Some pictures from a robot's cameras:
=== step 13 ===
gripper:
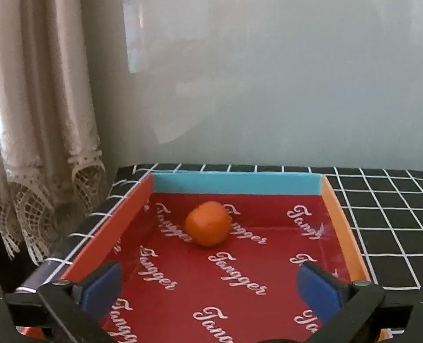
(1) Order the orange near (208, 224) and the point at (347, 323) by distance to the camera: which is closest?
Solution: The point at (347, 323).
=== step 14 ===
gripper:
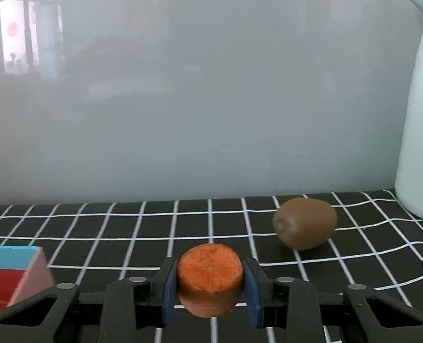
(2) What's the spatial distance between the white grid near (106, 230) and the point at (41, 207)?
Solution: 121 millimeters.
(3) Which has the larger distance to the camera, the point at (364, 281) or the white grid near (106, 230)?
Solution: The white grid near (106, 230).
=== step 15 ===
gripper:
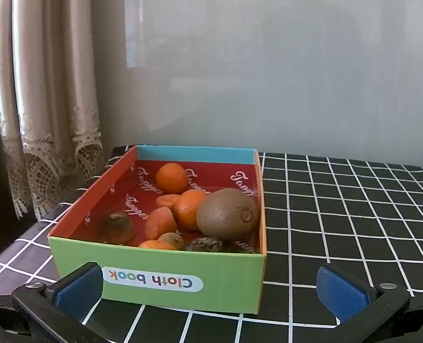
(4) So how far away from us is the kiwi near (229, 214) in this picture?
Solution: 271 millimeters.
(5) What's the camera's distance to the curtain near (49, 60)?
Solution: 566 millimeters.
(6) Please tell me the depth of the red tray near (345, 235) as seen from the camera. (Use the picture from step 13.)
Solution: 201 millimeters.
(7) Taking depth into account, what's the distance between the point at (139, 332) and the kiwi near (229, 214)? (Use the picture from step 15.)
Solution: 120 millimeters.
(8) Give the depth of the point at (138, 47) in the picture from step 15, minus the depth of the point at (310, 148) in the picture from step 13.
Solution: 127 millimeters.
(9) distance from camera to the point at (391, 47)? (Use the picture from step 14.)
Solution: 348 millimeters.
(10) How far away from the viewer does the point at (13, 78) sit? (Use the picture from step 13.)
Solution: 409 millimeters.
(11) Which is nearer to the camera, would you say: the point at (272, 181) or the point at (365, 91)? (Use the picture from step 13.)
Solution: The point at (272, 181).
